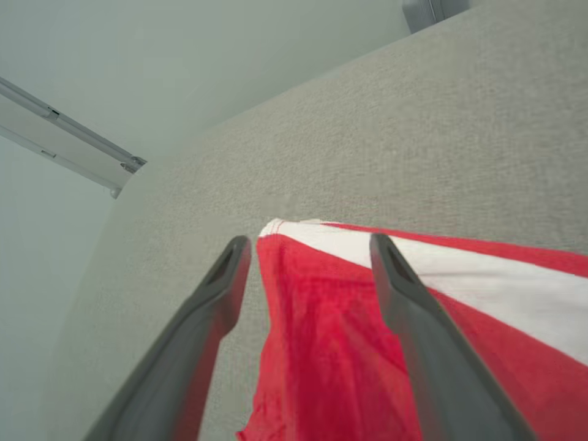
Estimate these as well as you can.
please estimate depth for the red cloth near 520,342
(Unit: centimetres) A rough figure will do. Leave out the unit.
13

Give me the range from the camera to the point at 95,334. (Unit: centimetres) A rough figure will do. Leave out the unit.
39

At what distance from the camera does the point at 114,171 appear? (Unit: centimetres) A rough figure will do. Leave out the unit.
92

